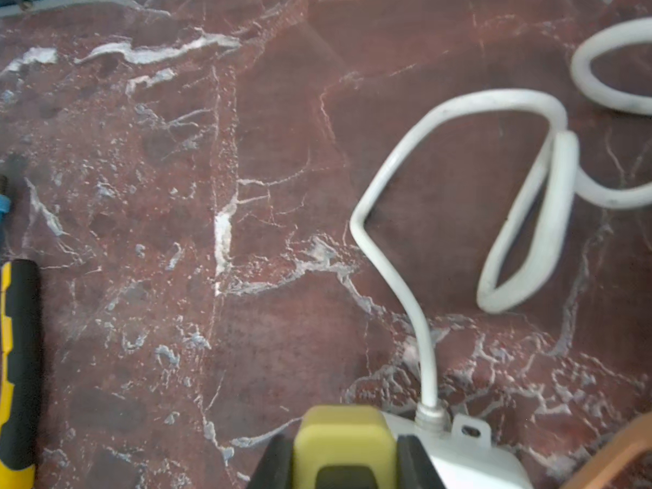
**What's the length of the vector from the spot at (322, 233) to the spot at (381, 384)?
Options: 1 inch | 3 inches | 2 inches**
3 inches

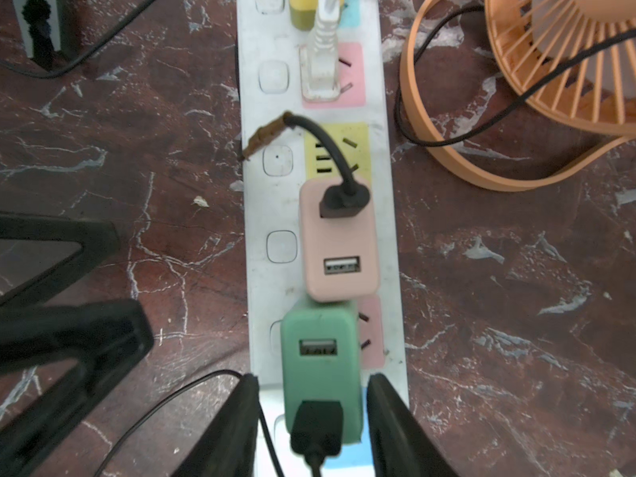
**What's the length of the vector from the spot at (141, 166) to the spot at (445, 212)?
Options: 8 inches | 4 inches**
8 inches

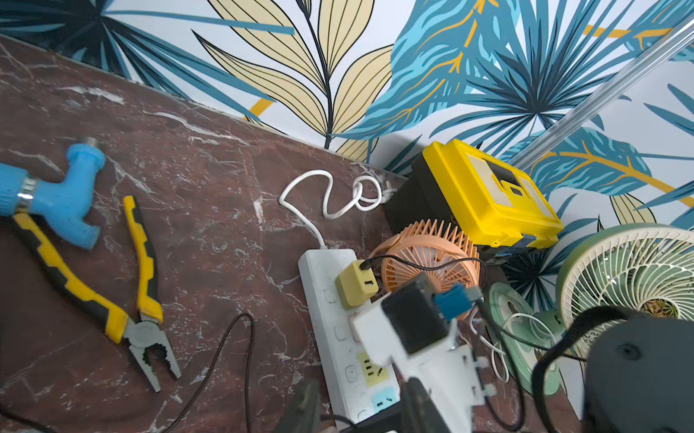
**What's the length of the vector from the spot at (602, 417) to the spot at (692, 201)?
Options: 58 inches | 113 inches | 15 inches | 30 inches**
30 inches

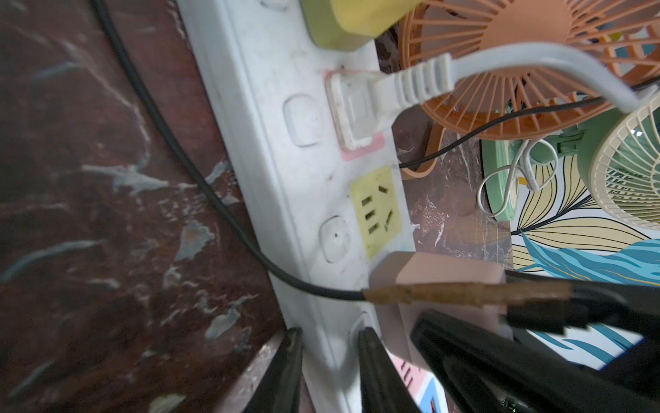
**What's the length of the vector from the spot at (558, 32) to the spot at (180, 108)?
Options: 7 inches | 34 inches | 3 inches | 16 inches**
7 inches

